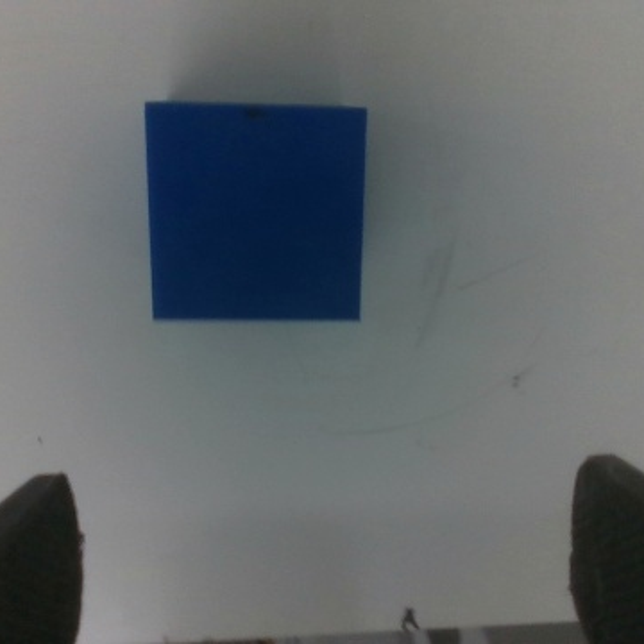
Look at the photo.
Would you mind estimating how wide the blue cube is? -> ~5.3 centimeters.
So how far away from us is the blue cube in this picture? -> ~19.8 centimeters.
